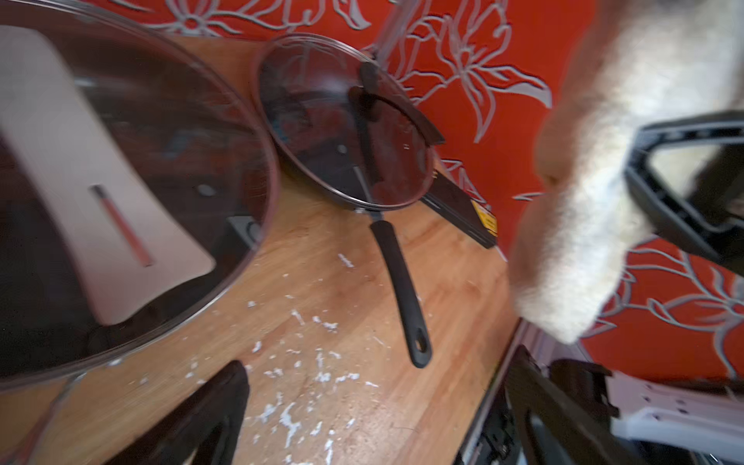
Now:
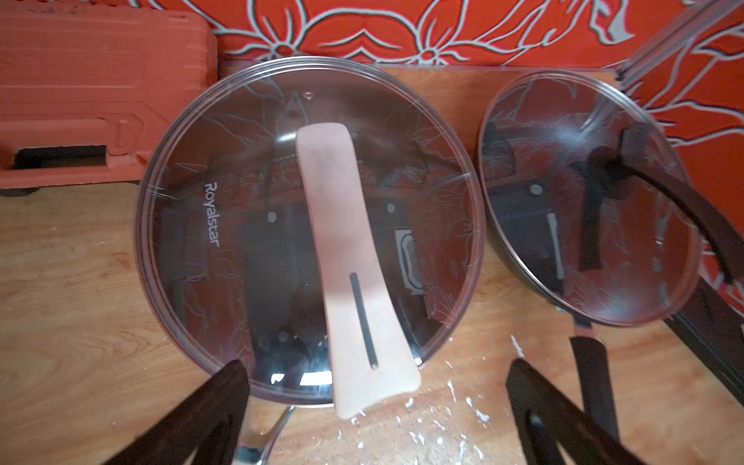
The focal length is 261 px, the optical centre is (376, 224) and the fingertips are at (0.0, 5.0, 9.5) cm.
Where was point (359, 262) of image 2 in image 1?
[104, 174]
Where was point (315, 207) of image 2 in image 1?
[10, 121]
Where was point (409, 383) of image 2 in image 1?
[198, 269]
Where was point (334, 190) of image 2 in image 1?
[32, 97]
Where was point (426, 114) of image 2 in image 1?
[187, 61]
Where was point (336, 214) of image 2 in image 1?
[45, 124]
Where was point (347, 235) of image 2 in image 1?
[74, 148]
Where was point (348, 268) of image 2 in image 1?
[86, 181]
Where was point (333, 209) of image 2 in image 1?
[36, 117]
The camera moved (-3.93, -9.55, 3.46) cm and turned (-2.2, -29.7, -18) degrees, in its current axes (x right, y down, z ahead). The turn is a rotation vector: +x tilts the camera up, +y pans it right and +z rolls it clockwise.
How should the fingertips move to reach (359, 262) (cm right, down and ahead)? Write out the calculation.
Same point in image 1: (104, 174)
Lens distortion: small
With the camera's turn undone = (104, 174) rotated by (2.2, 29.7, 18) degrees = (316, 136)
Shift in y = 136 - 262 = -126 px
Pixels from centre = 136 - 224 = -88 px
Depth = (focal length × move down - pixels from centre × move ahead) / shift = (261 × (-9.55) - (-88) × 3.46) / (-126) = (-2492.55 - (-304.48)) / (-126) = -2188.07 / (-126) = 17.4 cm
Right of the camera = (x - centre x) × depth / focal length = (359 - 376) × 17.4 / 261 = -1.1 cm
Down from the camera = (y - centre y) × depth / focal length = (262 - 224) × 17.4 / 261 = 2.5 cm
Offset = (right, down, depth) - fingertips = (-1.1, 2.5, 17.4) - (0.0, 5.0, 9.5) = (-1.1, -2.5, 7.9) cm
Would closing now pinch that exact spot? no
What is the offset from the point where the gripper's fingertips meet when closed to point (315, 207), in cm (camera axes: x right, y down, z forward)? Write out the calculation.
Same point in image 1: (10, 121)
Lens distortion: small
With the camera's turn undone = (10, 121) rotated by (2.2, 29.7, 18) degrees = (281, 92)
Shift in y = 92 - 207 = -115 px
Pixels from centre = 92 - 224 = -132 px
Depth = (focal length × move down - pixels from centre × move ahead) / shift = (261 × (-9.55) - (-132) × 3.46) / (-115) = (-2492.55 - (-456.72)) / (-115) = -2035.83 / (-115) = 17.7 cm
Right of the camera = (x - centre x) × depth / focal length = (315 - 376) × 17.7 / 261 = -4.1 cm
Down from the camera = (y - centre y) × depth / focal length = (207 - 224) × 17.7 / 261 = -1.2 cm
Offset = (right, down, depth) - fingertips = (-4.1, -1.2, 17.7) - (0.0, 5.0, 9.5) = (-4.1, -6.2, 8.2) cm
Would closing now pinch that exact spot? no
